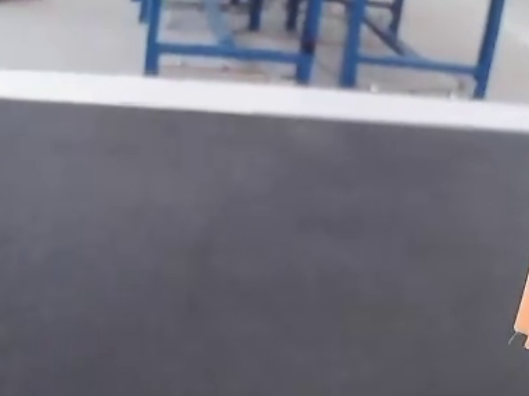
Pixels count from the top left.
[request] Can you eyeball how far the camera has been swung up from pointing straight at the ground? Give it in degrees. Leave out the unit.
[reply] 64
